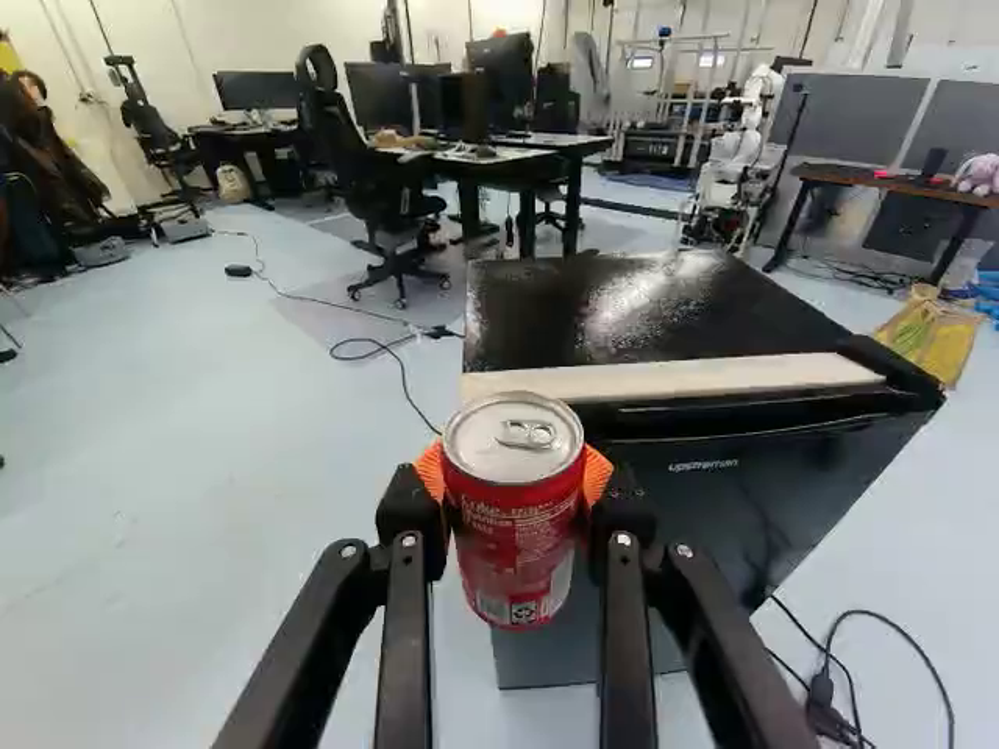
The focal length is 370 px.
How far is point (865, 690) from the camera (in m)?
0.801
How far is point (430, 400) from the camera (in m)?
1.568
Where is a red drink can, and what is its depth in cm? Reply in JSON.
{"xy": [515, 532], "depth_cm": 13.9}
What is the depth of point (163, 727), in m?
0.742
